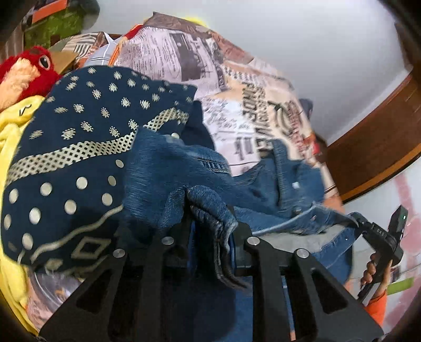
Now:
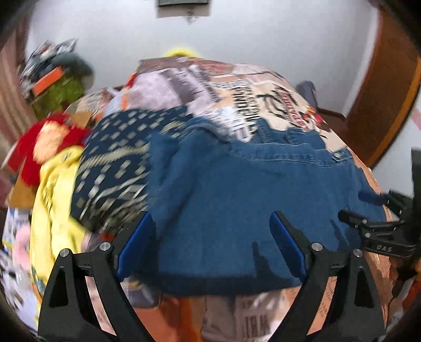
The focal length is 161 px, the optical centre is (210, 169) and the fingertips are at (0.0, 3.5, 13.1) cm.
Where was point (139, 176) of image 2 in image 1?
[101, 218]
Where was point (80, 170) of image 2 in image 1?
[8, 179]
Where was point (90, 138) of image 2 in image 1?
[47, 99]
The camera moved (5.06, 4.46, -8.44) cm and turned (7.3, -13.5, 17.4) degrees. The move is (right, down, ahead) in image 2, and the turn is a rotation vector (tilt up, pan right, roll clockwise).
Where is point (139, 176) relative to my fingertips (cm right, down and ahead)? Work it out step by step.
Match in image 1: (101, 218)
Lens distortion: too large to triangulate
Depth by eye: about 16.5 cm
Right of the camera: about -7.9 cm
Down from the camera: about 0.8 cm
Offset = (right, down, depth) - fingertips = (-7.9, 0.8, 16.5) - (0.0, 3.5, 13.1) = (-7.9, -2.7, 3.4) cm
Between the fingers? no
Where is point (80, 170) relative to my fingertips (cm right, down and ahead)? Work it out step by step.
Match in image 1: (8, 179)
Lens distortion: too large to triangulate
Depth by eye: about 14.5 cm
Right of the camera: about -15.5 cm
Down from the camera: about 0.1 cm
Offset = (right, down, depth) - fingertips = (-15.5, 0.1, 14.5) - (0.0, 3.5, 13.1) = (-15.5, -3.4, 1.4) cm
Between the fingers? no
